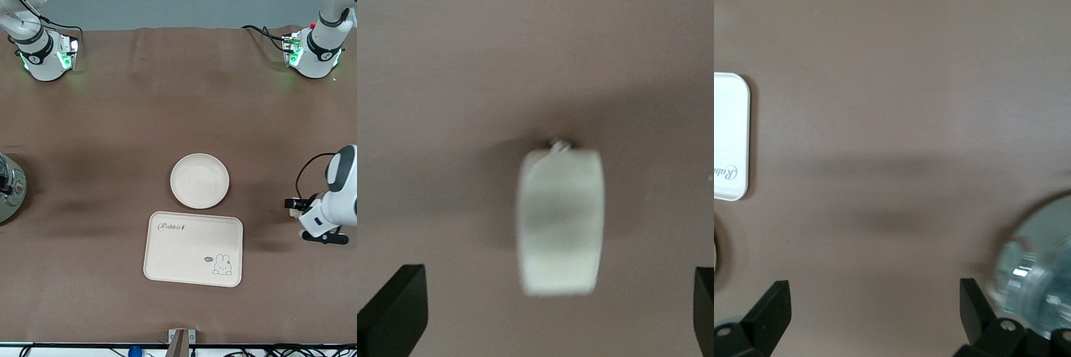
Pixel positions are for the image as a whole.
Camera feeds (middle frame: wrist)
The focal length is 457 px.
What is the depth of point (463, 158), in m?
0.224
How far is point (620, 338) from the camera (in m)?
0.278
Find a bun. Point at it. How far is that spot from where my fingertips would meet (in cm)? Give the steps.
Where the fingertips would meet: at (559, 293), depth ≈ 16.4 cm
Bun: at (559, 220), depth ≈ 19.3 cm
Forward = object depth − fingertip depth = 19.3 − 16.4 = 2.9 cm
Right of the fingertips ≈ -0.2 cm
Down from the fingertips ≈ -2.0 cm
Straight-line distance = √(forward² + right² + down²) = √(2.9² + (-0.2)² + (-2.0)²) = 3.5 cm
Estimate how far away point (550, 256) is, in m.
0.198
